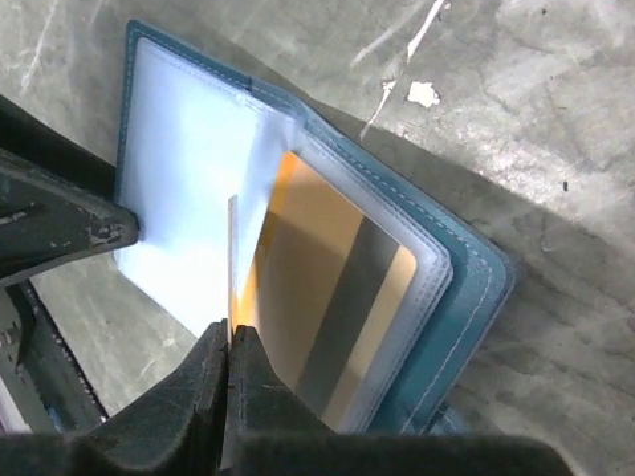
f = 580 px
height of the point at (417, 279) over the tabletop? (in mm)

~19mm.

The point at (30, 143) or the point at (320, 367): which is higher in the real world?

The point at (30, 143).

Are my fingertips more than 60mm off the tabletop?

Nope.

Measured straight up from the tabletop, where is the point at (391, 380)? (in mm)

~18mm.

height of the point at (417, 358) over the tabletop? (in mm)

~18mm.

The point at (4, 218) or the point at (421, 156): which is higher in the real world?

The point at (4, 218).

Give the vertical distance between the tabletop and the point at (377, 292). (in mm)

~19mm.

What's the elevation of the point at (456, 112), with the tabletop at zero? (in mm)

~0mm.

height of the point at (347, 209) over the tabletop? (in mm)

~15mm.

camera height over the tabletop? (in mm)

~130mm.

